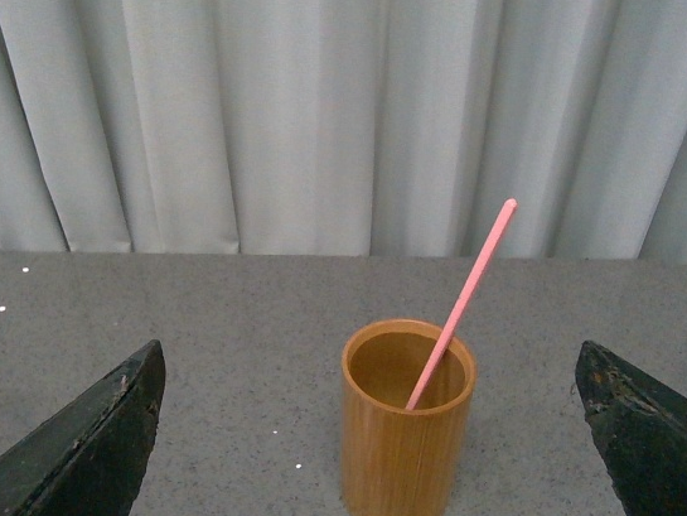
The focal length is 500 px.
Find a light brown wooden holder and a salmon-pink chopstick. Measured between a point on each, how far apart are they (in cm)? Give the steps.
Light brown wooden holder: at (398, 452), depth ≈ 29.5 cm
Salmon-pink chopstick: at (511, 203), depth ≈ 30.9 cm
Offset in the image plane ≈ 16.4 cm
Depth offset = 30.9 − 29.5 = 1.4 cm
Total distance = √(offset in the image plane² + depth offset²) = √(16.4² + 1.4²) = 16.5 cm
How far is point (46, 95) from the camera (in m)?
0.541
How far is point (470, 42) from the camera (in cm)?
52.0
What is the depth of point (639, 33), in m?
0.556
